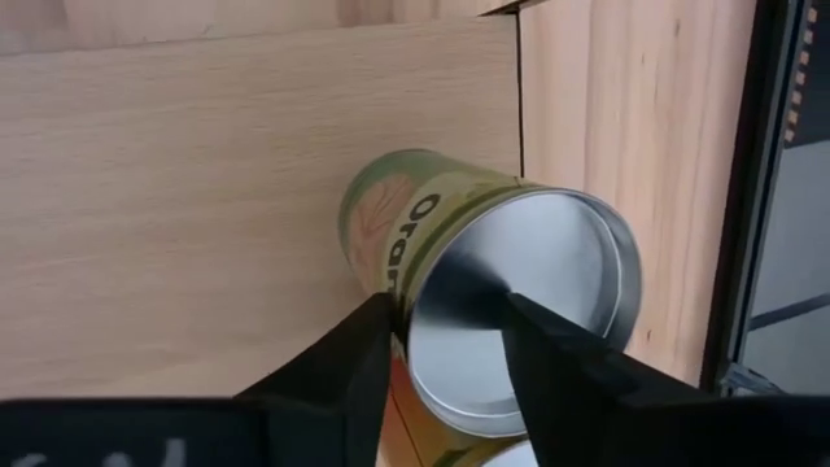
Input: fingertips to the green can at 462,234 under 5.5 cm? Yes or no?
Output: Yes
